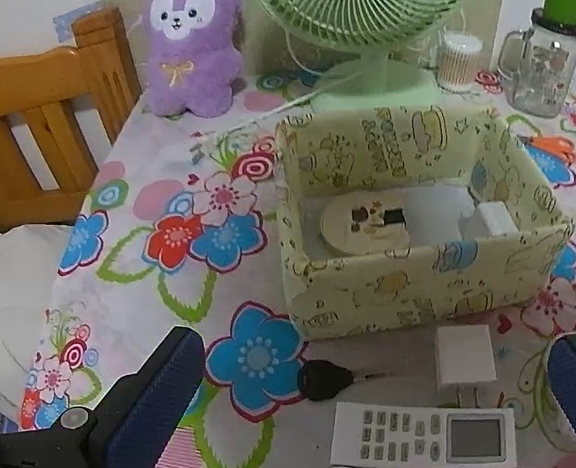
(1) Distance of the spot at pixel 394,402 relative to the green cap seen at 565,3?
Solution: around 48.1 cm
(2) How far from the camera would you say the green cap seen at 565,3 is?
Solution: around 35.7 cm
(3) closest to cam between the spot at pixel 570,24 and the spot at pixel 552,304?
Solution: the spot at pixel 552,304
